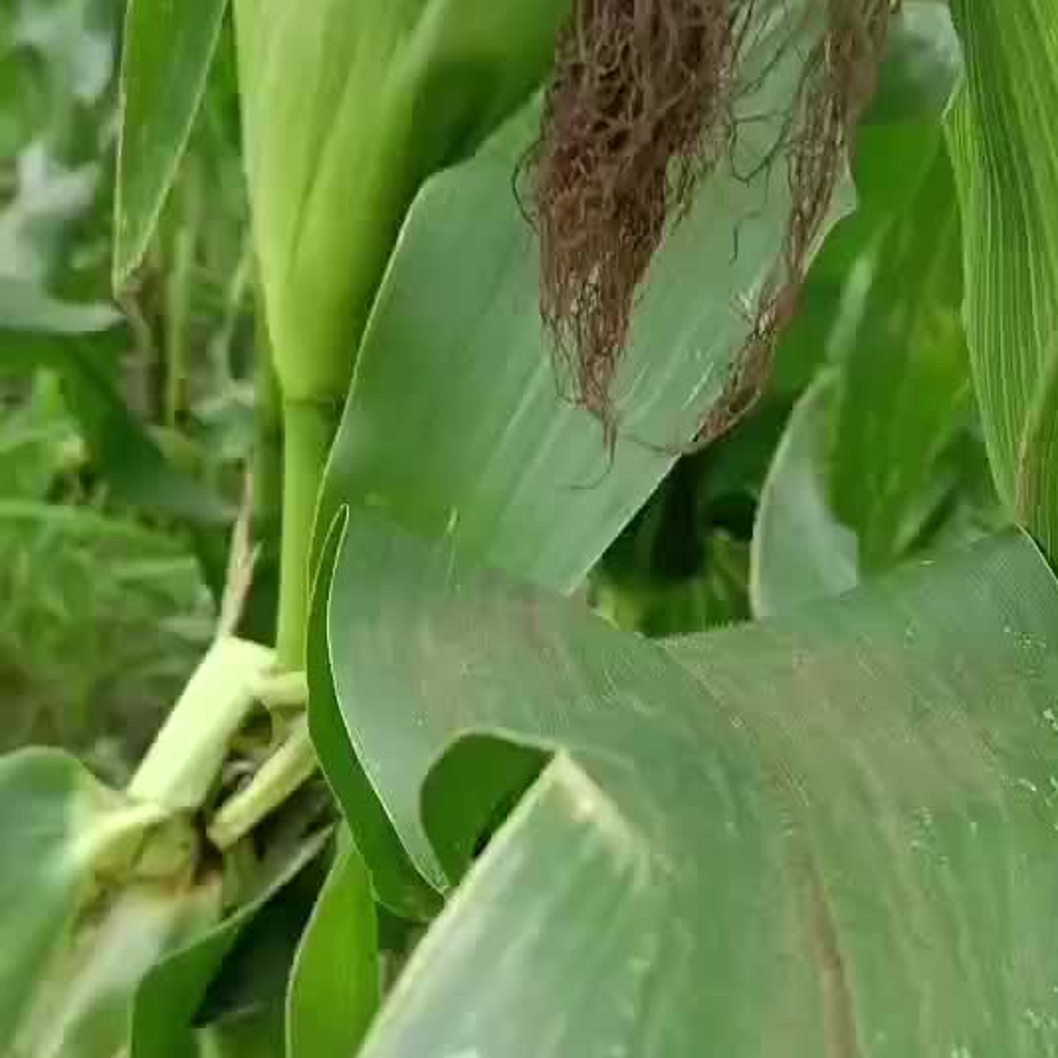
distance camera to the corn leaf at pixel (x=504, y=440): 0.675 m.
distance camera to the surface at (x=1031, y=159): 0.615 m.
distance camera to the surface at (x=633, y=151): 0.663 m.
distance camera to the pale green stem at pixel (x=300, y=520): 0.795 m.
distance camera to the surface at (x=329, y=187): 0.719 m.
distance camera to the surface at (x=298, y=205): 0.724 m.
